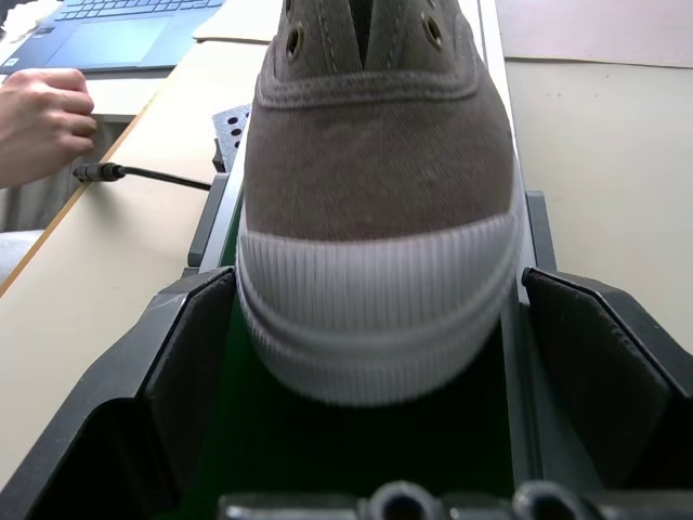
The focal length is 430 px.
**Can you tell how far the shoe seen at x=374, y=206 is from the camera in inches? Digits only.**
2.9

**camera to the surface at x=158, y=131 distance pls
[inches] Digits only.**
10.7

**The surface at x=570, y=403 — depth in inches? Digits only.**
3.2

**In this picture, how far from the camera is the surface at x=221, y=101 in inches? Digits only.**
11.0

